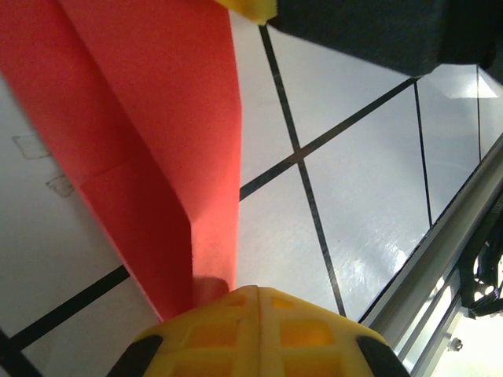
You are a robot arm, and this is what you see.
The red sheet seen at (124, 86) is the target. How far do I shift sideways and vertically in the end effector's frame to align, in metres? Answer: 0.031 metres left; 0.062 metres up
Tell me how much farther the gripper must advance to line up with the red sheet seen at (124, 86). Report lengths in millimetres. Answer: 8 millimetres
